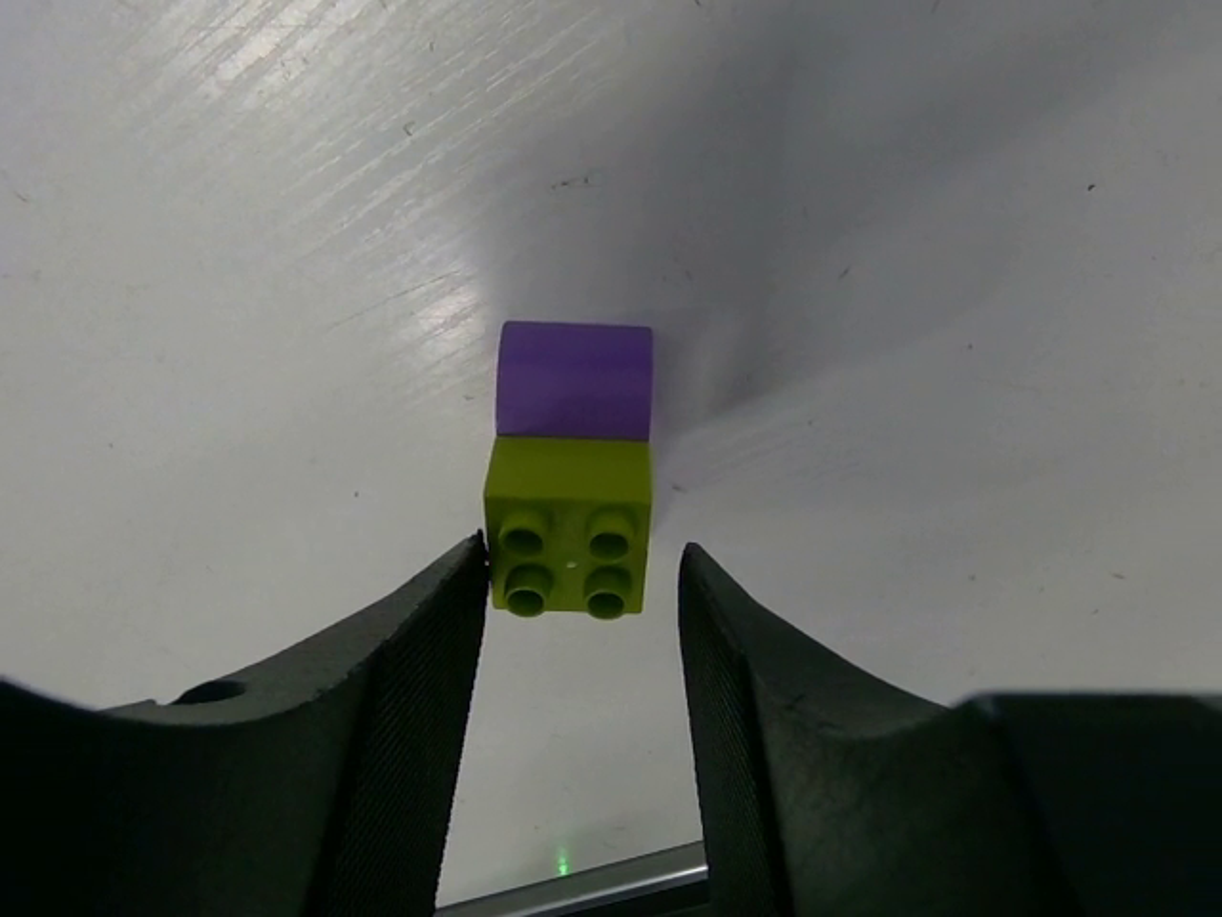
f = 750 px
the green brick at [566, 501] real width:
3 centimetres
camera range to the purple brick at [569, 381]:
15 centimetres
width across the purple brick at [569, 381]:
3 centimetres
